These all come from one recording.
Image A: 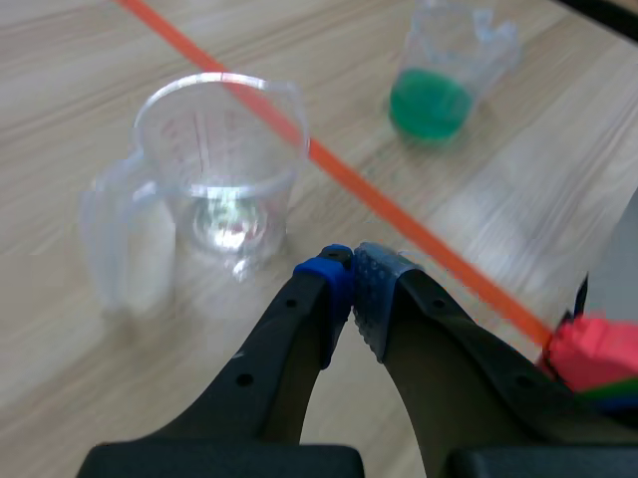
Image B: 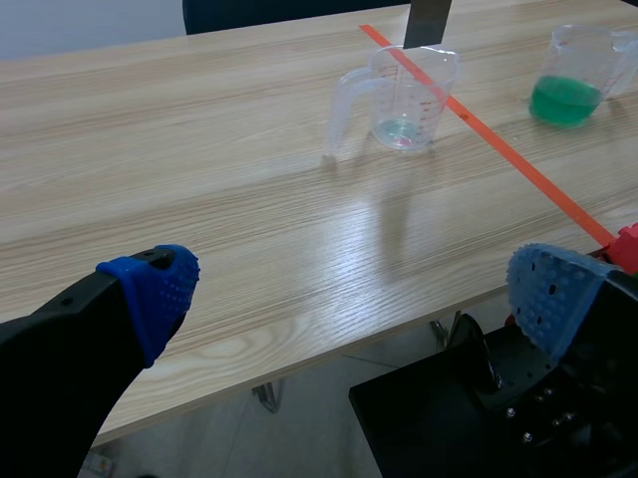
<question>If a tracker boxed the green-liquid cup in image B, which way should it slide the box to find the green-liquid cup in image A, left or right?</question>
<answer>Left.</answer>
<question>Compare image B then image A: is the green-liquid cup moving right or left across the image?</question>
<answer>Left.</answer>
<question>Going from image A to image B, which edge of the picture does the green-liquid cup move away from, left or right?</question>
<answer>Left.</answer>
